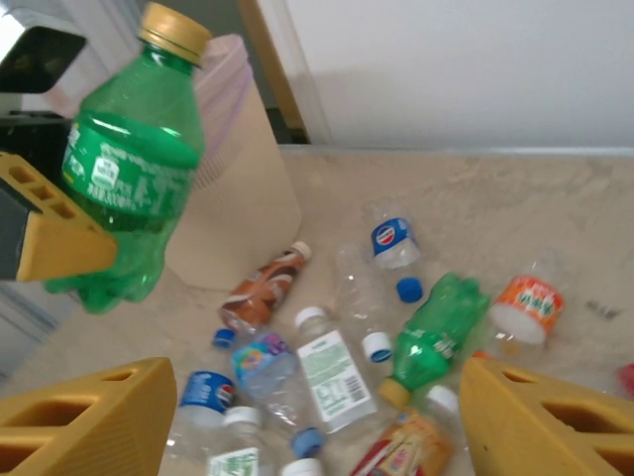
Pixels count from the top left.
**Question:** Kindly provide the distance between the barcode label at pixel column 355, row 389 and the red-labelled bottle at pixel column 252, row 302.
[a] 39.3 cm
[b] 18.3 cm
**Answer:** b

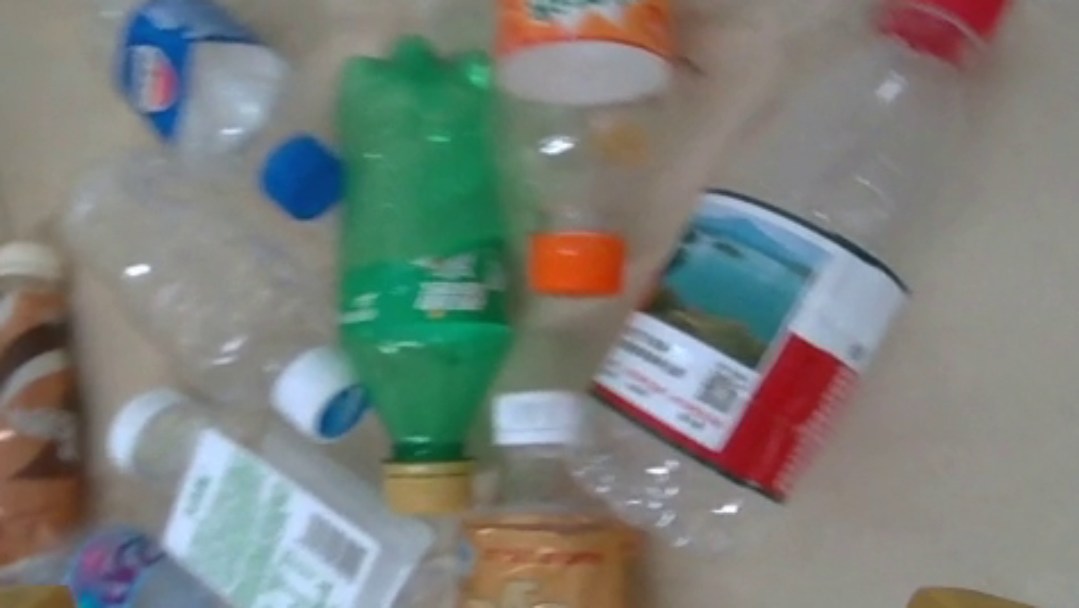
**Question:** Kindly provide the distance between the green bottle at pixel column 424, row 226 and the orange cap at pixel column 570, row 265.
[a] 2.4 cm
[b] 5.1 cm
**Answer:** b

